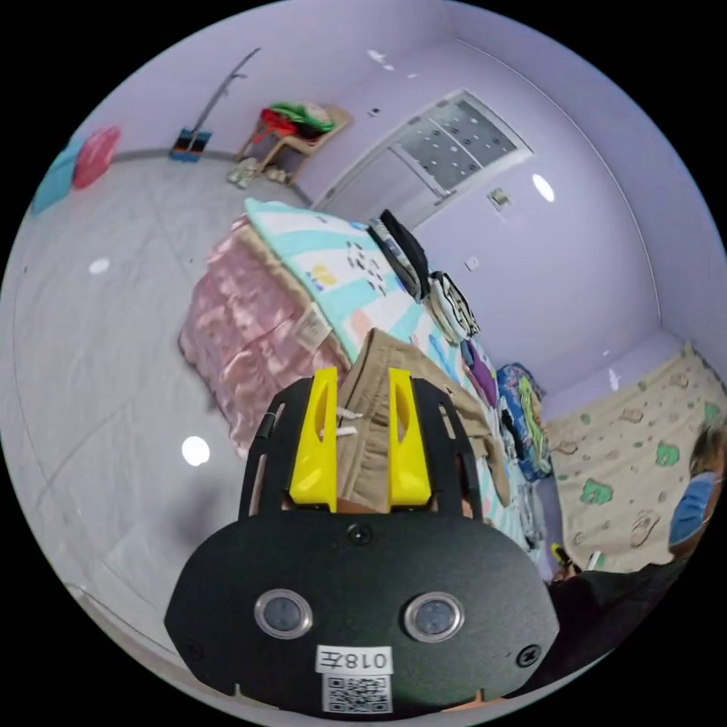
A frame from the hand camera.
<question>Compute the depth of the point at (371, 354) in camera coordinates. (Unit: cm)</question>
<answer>43.7</answer>
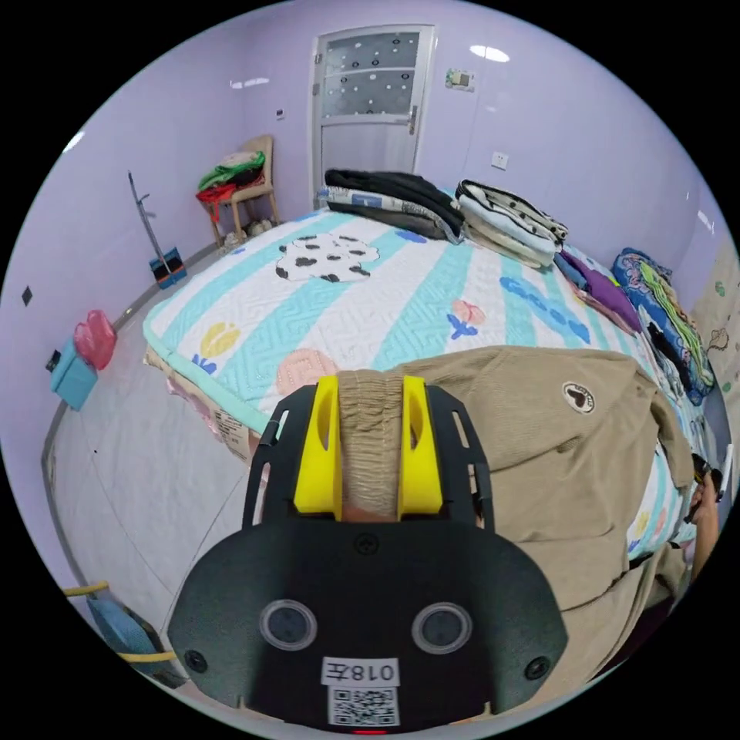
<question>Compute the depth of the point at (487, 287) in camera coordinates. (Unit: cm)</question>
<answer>38.0</answer>
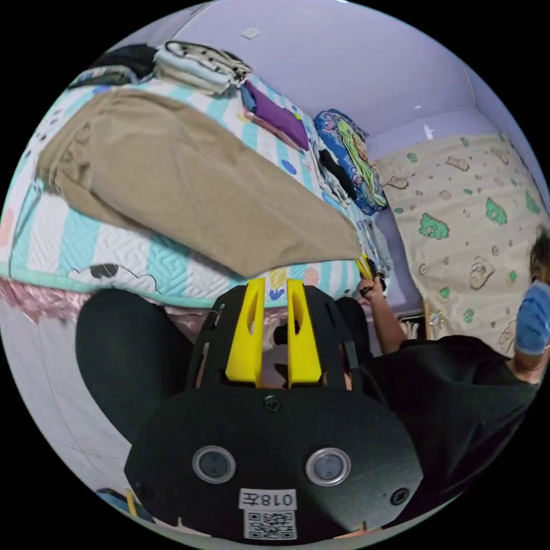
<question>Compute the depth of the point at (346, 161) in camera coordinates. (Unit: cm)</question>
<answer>97.8</answer>
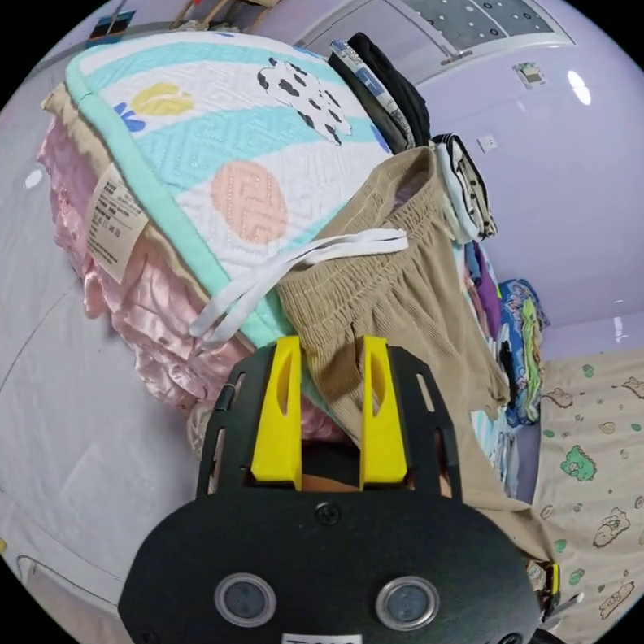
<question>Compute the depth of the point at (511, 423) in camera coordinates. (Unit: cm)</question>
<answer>122.6</answer>
